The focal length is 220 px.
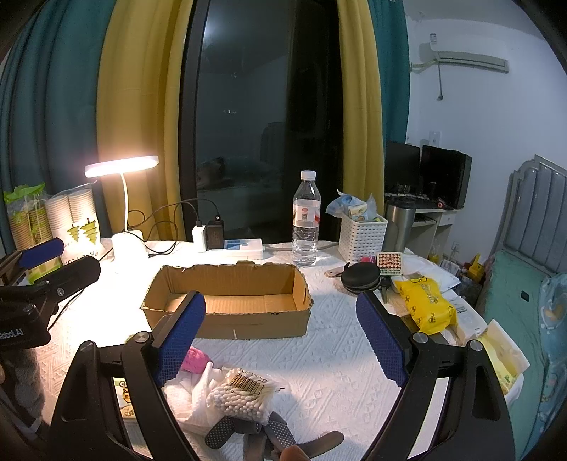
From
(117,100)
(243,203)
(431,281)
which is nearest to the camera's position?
(431,281)

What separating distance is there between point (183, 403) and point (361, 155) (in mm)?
1089

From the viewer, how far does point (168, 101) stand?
1.685 feet

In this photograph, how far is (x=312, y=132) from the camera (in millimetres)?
1062

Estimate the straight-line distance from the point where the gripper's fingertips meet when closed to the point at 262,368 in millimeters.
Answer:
209

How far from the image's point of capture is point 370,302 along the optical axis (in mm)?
98

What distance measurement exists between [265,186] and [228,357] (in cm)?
85.8

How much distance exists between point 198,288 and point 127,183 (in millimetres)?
434

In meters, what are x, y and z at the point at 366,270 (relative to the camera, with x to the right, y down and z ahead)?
(0.179, 0.080, 0.420)

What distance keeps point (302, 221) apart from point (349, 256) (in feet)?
0.528

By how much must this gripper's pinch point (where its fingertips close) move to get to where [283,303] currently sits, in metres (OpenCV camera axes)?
(0.006, 0.097, 0.265)

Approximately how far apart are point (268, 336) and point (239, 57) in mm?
1049

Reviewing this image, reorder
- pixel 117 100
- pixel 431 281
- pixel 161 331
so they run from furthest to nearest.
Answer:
pixel 117 100
pixel 431 281
pixel 161 331

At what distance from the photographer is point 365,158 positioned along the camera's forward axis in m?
0.964

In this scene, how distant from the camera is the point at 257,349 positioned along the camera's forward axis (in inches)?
11.75

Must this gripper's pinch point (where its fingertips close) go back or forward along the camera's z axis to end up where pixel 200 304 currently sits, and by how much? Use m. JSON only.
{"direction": "back", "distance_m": 0.023}

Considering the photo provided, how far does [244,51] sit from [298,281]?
99.6 cm

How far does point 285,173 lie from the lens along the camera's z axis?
3.490 feet

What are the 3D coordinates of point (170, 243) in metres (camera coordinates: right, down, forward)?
(-0.323, 0.035, 0.587)

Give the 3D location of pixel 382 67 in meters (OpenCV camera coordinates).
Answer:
(0.717, -1.142, 1.077)

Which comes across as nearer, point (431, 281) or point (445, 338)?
point (445, 338)

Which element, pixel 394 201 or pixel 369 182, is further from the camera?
pixel 369 182

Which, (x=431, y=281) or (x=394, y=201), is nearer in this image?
(x=431, y=281)

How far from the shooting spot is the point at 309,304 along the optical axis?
30.4 centimetres

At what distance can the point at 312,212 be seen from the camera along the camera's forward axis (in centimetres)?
46.8

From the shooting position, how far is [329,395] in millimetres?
222

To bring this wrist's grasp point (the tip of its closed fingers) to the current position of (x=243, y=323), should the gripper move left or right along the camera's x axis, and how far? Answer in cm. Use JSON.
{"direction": "left", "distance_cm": 5.2}
